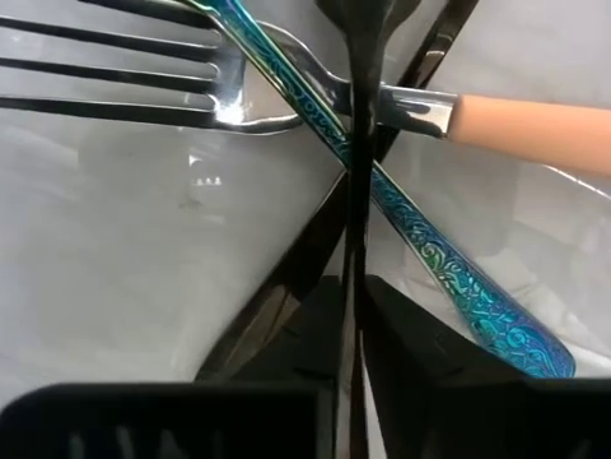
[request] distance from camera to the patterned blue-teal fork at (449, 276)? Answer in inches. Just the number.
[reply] 4.3
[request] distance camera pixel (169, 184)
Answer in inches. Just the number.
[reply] 3.9
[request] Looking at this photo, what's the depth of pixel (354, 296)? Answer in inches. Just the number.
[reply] 4.2
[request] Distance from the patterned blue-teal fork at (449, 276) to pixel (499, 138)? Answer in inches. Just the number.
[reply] 1.4
